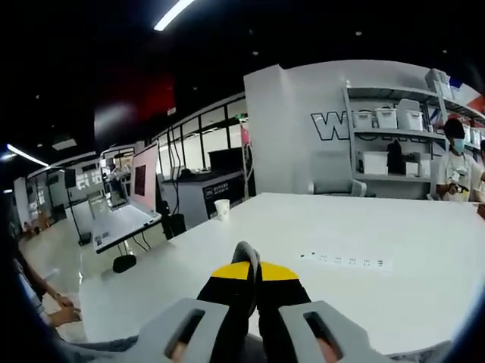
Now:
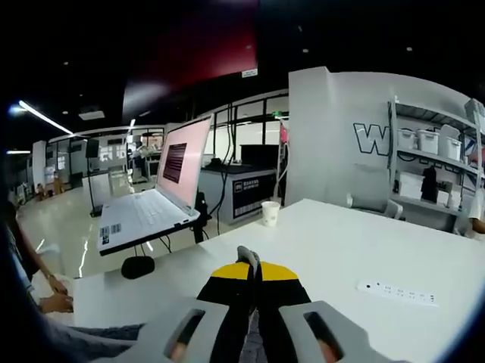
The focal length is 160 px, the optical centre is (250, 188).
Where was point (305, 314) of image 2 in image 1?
on the gripper
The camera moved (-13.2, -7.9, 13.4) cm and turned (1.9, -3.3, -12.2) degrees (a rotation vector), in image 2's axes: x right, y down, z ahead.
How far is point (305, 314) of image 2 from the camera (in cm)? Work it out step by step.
Same point in image 1: it moves with the camera, so can't triangulate
Depth by eye ≈ 4.9 cm
